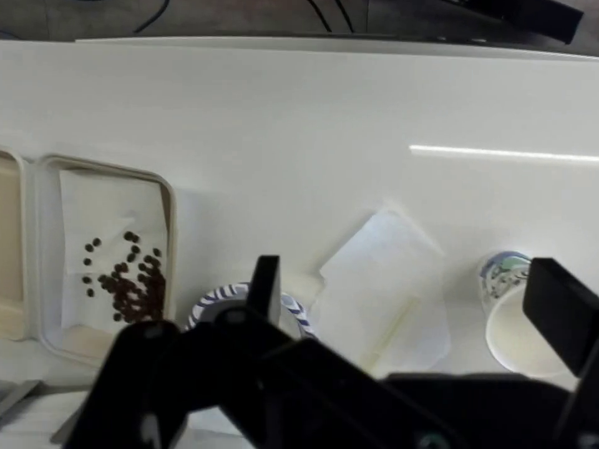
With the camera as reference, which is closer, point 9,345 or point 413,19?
point 9,345

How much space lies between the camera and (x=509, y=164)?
0.436 metres

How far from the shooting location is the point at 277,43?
453 millimetres

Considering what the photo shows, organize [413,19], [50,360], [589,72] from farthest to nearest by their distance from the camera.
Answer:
[413,19], [50,360], [589,72]

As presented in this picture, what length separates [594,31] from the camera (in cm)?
104.7

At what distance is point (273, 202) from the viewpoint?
48.9 cm

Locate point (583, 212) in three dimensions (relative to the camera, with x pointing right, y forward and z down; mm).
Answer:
(277, 436, -12)

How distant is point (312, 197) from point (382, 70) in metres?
0.143

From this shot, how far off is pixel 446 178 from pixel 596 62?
162 mm

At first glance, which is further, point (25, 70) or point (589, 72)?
point (25, 70)

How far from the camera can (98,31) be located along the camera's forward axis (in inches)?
49.28

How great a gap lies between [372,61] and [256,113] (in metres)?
0.124

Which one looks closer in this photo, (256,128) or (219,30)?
(256,128)

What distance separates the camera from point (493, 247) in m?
0.461

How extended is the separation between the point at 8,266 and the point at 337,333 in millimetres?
411

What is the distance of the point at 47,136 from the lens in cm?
51.3

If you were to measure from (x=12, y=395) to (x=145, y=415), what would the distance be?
64.0 centimetres

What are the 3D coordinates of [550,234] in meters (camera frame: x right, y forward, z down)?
(0.250, 0.447, 0.010)

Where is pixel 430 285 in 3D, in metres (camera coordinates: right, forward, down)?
(0.140, 0.483, 0.066)

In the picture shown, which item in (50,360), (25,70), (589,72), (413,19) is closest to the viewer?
(589,72)

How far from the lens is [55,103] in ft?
1.641

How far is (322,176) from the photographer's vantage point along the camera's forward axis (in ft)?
1.547

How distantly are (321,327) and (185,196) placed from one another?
0.689 feet
